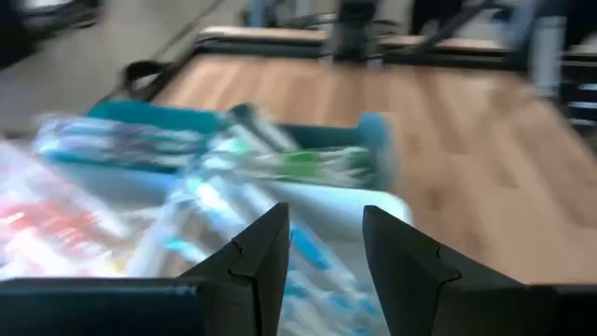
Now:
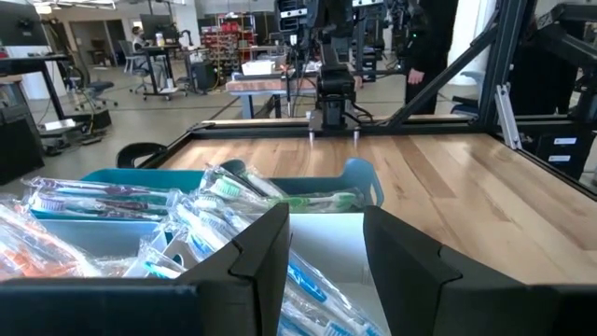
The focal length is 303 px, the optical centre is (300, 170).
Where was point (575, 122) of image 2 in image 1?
out of view
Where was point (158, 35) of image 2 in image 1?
out of view
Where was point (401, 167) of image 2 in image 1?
[419, 110]
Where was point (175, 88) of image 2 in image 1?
out of view
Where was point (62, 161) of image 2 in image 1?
[59, 48]
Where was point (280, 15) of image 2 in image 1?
out of view
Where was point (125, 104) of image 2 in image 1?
out of view
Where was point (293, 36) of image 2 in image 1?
out of view
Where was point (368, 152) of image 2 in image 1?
[387, 86]
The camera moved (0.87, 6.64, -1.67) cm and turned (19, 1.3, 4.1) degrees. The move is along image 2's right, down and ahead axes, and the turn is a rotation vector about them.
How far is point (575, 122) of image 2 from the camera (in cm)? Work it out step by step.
Match in image 1: out of view, so can't triangulate
Estimated depth: about 69.6 cm
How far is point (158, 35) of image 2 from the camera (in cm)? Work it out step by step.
Match in image 1: out of view, so can't triangulate
Estimated depth: about 465.3 cm
